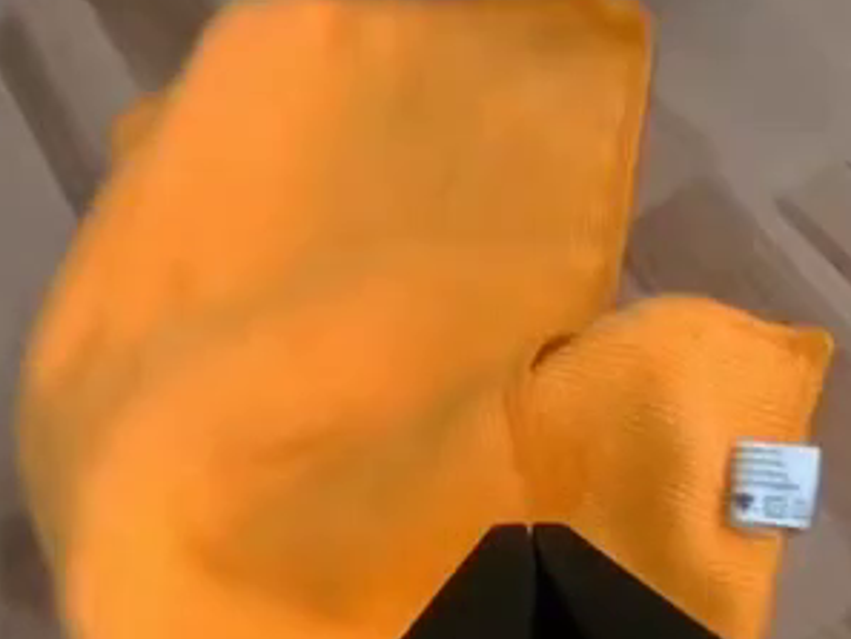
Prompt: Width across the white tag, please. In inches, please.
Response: 0.8 inches

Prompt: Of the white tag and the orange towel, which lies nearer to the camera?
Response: The white tag

